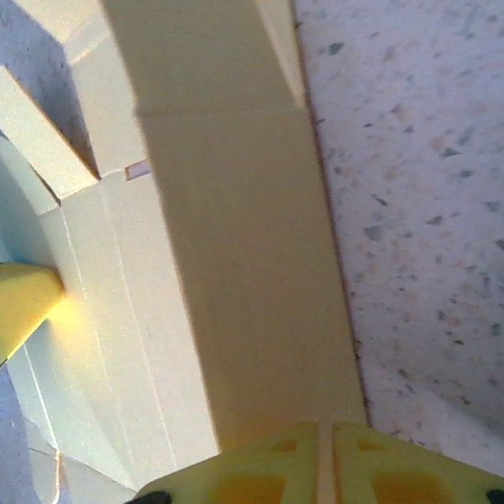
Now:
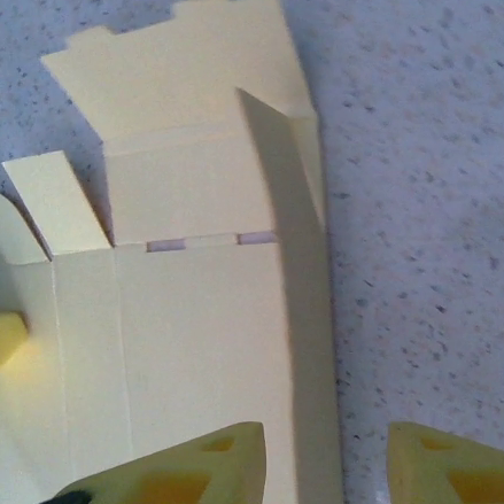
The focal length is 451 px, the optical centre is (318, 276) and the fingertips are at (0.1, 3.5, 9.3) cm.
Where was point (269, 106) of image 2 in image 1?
out of view
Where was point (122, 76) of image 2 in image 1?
out of view
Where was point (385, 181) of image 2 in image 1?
[397, 6]
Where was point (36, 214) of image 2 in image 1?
[27, 154]
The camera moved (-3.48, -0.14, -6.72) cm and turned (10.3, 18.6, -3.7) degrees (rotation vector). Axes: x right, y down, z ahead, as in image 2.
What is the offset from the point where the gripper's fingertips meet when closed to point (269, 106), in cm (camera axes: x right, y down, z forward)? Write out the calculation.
In image 1: out of view, so can't triangulate
Depth ≈ 15.3 cm
Right of the camera = (x − centre x) × depth ÷ focal length = (269 − 318) × 15.3 ÷ 451 = -1.7 cm
Down from the camera = (y − centre y) × depth ÷ focal length = (106 − 276) × 15.3 ÷ 451 = -5.8 cm
Offset = (right, down, depth) − fingertips = (-1.7, -5.8, 15.3) − (0.1, 3.5, 9.3) = (-1.8, -9.3, 6.0) cm
Between the fingers? no
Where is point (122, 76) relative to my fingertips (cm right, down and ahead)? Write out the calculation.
In image 1: out of view, so can't triangulate
Depth ≈ 17.0 cm
Right of the camera = (x − centre x) × depth ÷ focal length = (122 − 318) × 17.0 ÷ 451 = -7.4 cm
Down from the camera = (y − centre y) × depth ÷ focal length = (76 − 276) × 17.0 ÷ 451 = -7.5 cm
Offset = (right, down, depth) − fingertips = (-7.4, -7.5, 17.0) − (0.1, 3.5, 9.3) = (-7.5, -11.0, 7.7) cm
Between the fingers? no
